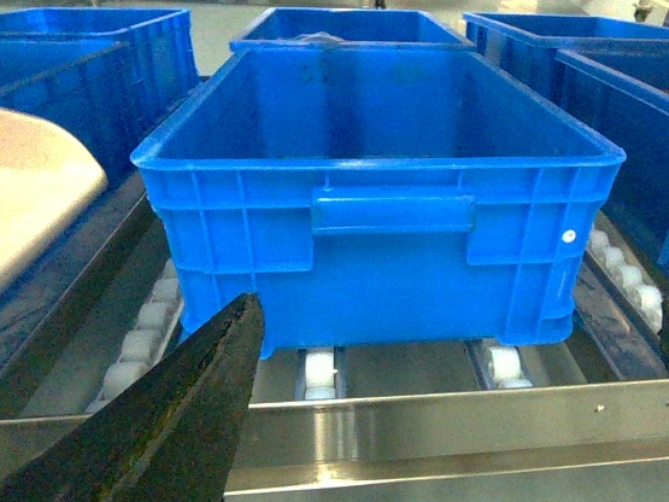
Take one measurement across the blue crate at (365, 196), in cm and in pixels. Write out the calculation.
Actual span ≈ 30.3 cm
Edge pixels: (153, 206), (611, 185)
Apparent span = sqrt((611 - 153)^2 + (206 - 185)^2) = 458 px
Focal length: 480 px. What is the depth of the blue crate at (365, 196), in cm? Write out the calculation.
Depth = focal length * actual span / apparent span = 480 * 30.3 / 458 = 31.8 cm
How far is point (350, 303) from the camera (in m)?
0.356
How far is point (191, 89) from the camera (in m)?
1.020
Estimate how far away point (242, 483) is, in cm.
34.9
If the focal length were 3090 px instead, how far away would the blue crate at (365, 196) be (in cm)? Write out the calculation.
Depth = focal length * actual span / apparent span = 3090 * 30.3 / 458 = 204.4 cm
